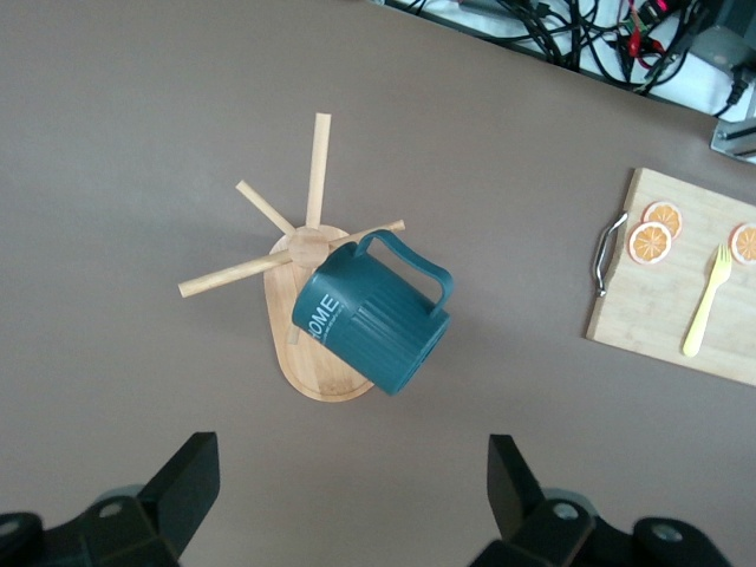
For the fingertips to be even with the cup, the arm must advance 15 cm.
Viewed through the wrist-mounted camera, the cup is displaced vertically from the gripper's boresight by 4 cm up.
